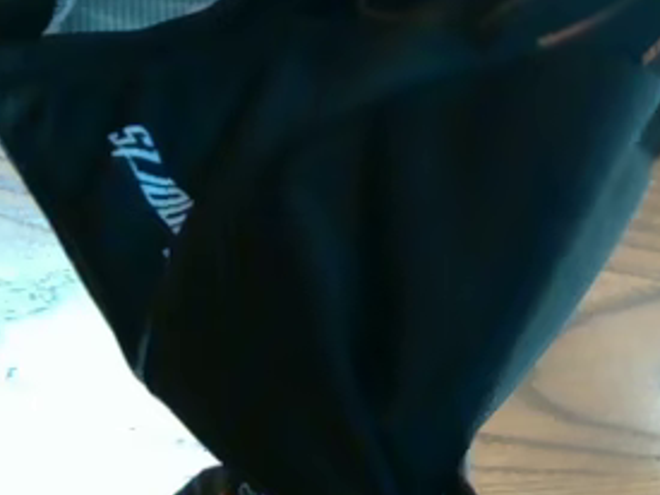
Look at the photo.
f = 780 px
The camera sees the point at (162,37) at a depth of 23.9 cm.
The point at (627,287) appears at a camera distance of 33.9 cm.
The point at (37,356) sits 25.6 cm from the camera.
